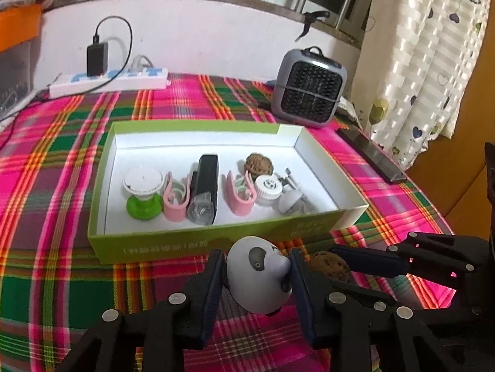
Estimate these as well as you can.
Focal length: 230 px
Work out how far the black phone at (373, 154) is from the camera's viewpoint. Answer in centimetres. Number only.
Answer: 39.3
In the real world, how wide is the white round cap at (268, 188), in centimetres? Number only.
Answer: 2.8
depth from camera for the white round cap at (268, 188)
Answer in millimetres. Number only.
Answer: 214
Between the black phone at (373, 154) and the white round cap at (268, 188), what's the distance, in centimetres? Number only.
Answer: 28.9
